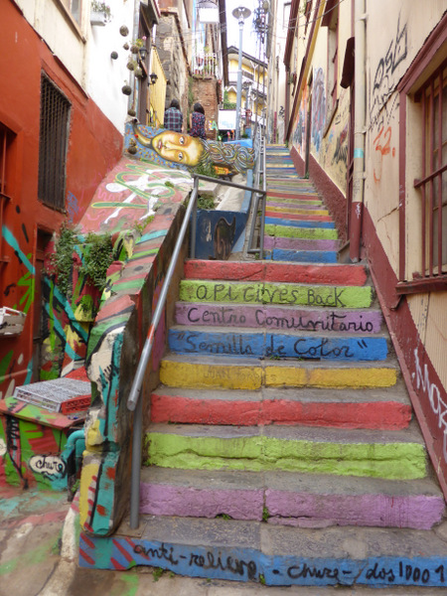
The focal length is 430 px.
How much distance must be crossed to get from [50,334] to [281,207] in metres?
4.26

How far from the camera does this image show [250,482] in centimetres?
262

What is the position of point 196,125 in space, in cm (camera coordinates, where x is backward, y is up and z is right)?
(-1085, 436, -69)

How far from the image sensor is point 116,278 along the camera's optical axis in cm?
312

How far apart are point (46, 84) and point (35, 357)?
396 cm

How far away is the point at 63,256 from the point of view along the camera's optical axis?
638 cm

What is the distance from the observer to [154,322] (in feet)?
8.72

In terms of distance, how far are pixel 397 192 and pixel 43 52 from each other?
5373 millimetres

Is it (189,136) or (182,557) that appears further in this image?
(189,136)

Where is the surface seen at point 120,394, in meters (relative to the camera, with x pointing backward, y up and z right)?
(-2.46, -0.56, -0.59)

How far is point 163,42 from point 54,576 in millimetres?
16569

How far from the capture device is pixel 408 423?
117 inches

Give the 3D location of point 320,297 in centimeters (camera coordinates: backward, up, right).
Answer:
(-394, 0, 89)

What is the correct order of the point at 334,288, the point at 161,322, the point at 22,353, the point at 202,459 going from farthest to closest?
the point at 22,353 > the point at 334,288 > the point at 161,322 > the point at 202,459

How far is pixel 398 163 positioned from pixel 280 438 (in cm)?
235

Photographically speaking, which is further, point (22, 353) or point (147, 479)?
point (22, 353)

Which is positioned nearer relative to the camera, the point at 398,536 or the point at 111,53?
the point at 398,536

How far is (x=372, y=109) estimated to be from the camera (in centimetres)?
430

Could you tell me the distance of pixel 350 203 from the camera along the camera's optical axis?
5.18 m

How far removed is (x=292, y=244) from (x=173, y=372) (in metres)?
3.08

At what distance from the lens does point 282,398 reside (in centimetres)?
300

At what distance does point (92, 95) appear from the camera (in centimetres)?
820

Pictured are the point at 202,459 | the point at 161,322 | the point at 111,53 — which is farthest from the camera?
the point at 111,53
